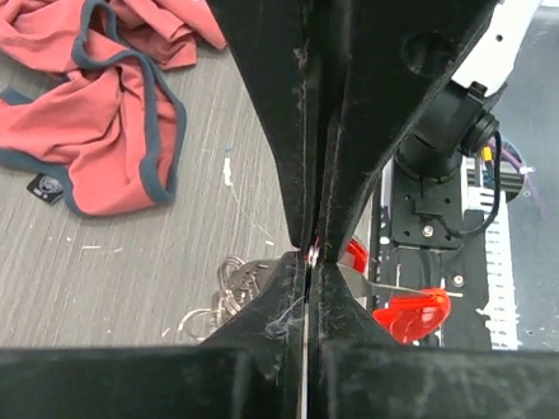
Operator: Distance, the point at (x=92, y=288) to the point at (x=242, y=329)? Give it in centimetres.
Robot: 41.6 centimetres
Operator: Tell me the distance between the camera and the point at (x=92, y=288). Give it in centimetres.
Robot: 46.8 centimetres from the camera.
Operator: Estimate the distance between the camera and the point at (x=158, y=97). Give it in centimetres.
Robot: The depth is 54.7 centimetres.
Operator: Compared with the point at (x=520, y=292), is the point at (x=338, y=246) closer to the camera?
Robot: Yes
Operator: Compute the depth of the point at (x=81, y=323) in camera coordinates. Give it in centimetres.
Robot: Estimated at 45.5 centimetres.
Operator: Depth to the point at (x=408, y=26), please. Give it in centimetres.
Robot: About 7.0 centimetres from the camera.
Operator: What's the z-distance of the point at (x=242, y=329) from the camera? Give it in centimetres.
Robot: Depth: 9.0 centimetres.
